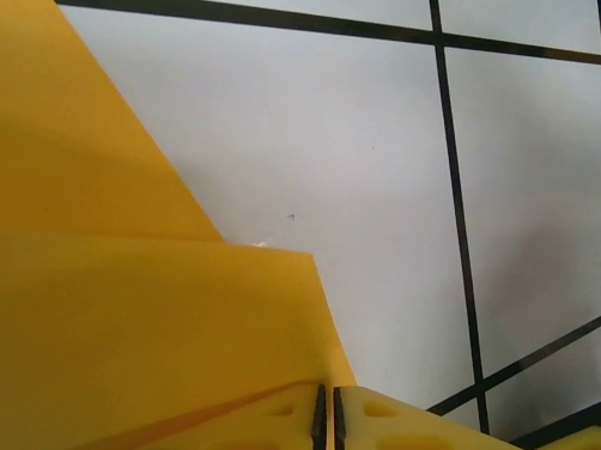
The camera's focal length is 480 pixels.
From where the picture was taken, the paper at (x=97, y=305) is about 7.1 centimetres away.
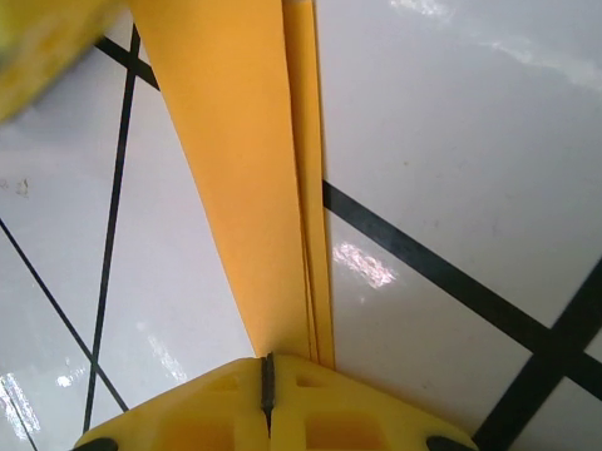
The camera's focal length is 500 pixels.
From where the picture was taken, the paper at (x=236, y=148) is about 9.0 centimetres away.
